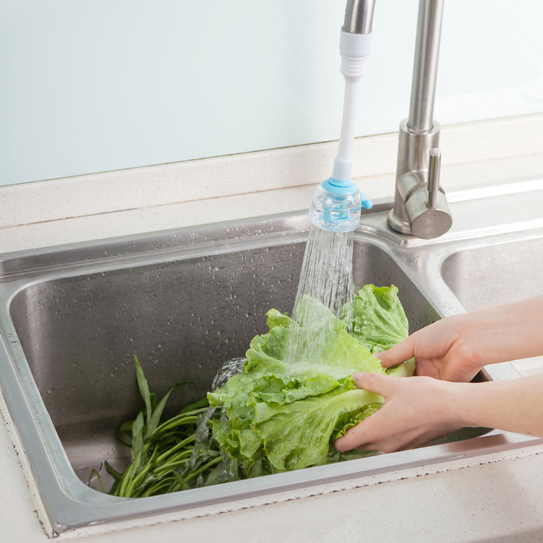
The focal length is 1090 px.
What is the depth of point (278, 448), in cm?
113.3
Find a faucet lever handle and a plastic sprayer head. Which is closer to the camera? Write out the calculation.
Faucet lever handle: pixel (434, 176), depth ≈ 131.3 cm
Plastic sprayer head: pixel (337, 206), depth ≈ 115.7 cm
Compare the depths: 115.7 < 131.3
Closer to the camera: plastic sprayer head
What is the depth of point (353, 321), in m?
1.294
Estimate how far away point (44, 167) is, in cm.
143.0
